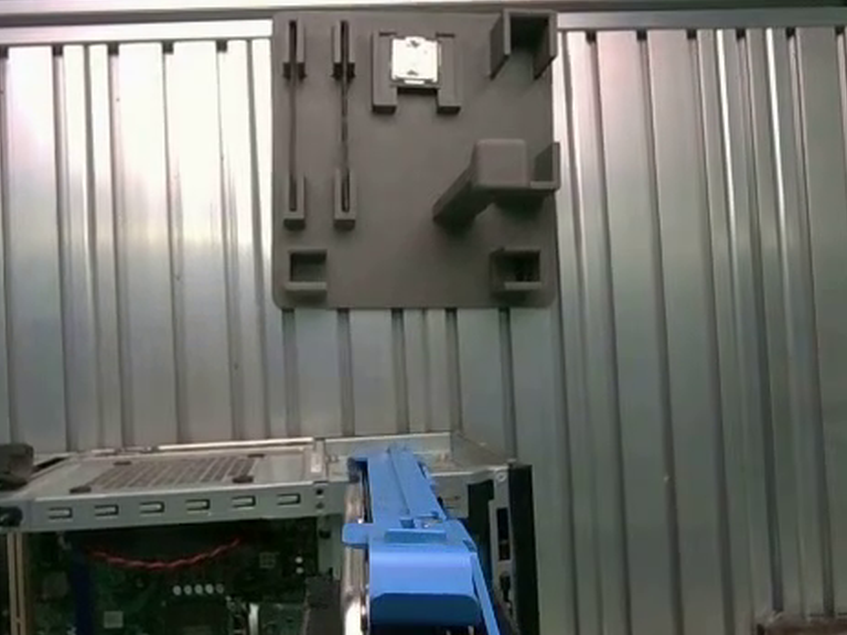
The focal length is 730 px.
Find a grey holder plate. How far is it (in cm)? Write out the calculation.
Position in the image: (418, 152)
Edges: (412, 16), (415, 307)
Size in pixels = √((415 − 412)² + (307 − 16)²) = 291 px
True size ≈ 21.3 cm
Depth = focal length × true size ÷ size in pixels = 730 × 21.3 ÷ 291 = 53.4 cm
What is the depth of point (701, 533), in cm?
53.8
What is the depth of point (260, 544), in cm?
50.4
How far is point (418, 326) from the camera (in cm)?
53.4
